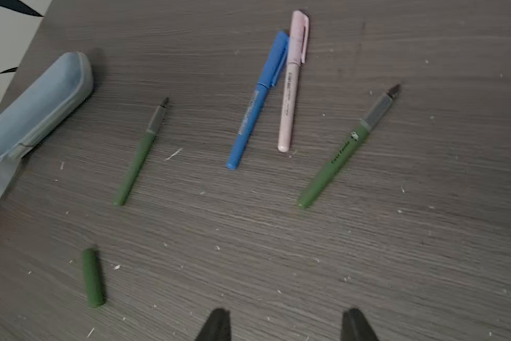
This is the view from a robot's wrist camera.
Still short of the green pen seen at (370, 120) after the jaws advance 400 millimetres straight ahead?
no
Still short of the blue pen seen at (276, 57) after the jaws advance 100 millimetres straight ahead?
yes
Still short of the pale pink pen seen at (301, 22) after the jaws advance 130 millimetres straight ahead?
yes
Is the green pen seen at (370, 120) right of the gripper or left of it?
right
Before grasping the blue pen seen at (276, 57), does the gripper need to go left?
yes
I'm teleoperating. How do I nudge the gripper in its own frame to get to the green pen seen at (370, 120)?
right 62 millimetres, then down 37 millimetres, then forward 196 millimetres
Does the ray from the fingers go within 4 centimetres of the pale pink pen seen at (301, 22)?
yes
